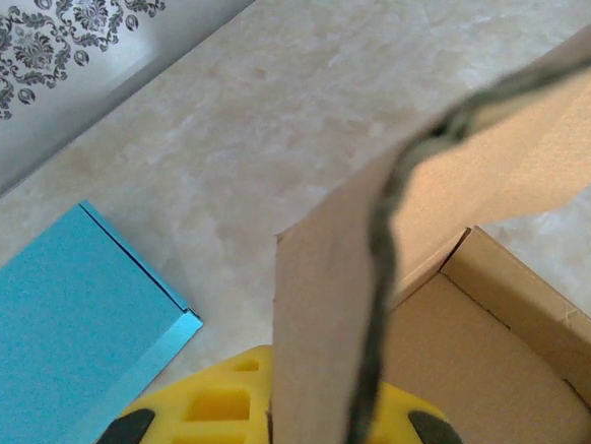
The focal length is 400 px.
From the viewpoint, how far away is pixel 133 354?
0.242 metres

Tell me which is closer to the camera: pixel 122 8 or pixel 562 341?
pixel 562 341

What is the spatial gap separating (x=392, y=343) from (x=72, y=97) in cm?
35.8

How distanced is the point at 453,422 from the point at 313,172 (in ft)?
0.657

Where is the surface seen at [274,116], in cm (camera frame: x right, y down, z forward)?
(-1.9, -9.6, 36.2)

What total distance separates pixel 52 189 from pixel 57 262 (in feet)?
0.334

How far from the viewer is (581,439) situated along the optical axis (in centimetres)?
23.1

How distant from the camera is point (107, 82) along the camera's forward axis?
38.9 centimetres

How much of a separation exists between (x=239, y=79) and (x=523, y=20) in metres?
0.282

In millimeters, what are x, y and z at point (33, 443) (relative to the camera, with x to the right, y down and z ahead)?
(-152, 128, 222)

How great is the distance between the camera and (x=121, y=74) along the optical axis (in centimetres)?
39.5

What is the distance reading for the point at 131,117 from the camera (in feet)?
1.232

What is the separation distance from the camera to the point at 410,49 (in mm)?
388

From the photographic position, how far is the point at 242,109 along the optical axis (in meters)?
0.369

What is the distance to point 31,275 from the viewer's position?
0.270 meters

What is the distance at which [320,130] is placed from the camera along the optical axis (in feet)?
1.148

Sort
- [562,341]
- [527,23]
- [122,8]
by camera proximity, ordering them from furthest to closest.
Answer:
[527,23], [122,8], [562,341]

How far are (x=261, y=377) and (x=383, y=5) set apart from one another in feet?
1.454

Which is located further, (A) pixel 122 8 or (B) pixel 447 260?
(A) pixel 122 8

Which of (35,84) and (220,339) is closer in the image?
(220,339)

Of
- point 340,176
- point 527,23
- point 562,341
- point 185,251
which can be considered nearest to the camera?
point 562,341

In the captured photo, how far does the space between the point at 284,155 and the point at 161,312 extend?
16.3 centimetres

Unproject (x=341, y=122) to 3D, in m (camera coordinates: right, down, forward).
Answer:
(0.040, -0.087, 0.352)
